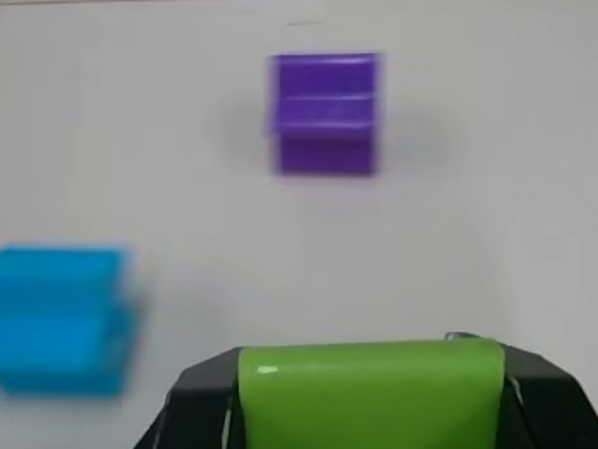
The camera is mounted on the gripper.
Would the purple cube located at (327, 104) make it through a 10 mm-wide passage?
No.

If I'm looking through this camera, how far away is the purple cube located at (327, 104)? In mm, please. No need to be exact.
~195 mm.

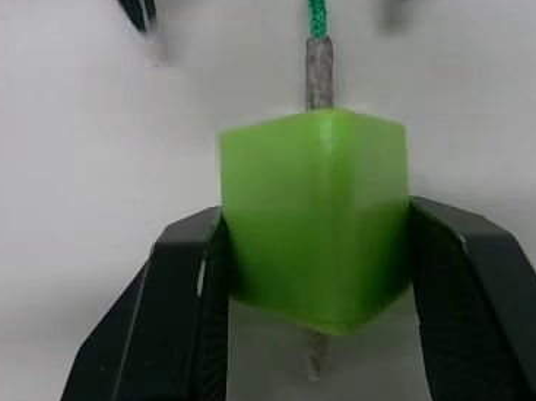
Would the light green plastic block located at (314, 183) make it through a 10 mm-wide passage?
No.

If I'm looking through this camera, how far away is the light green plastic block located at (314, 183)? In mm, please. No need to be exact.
~79 mm.

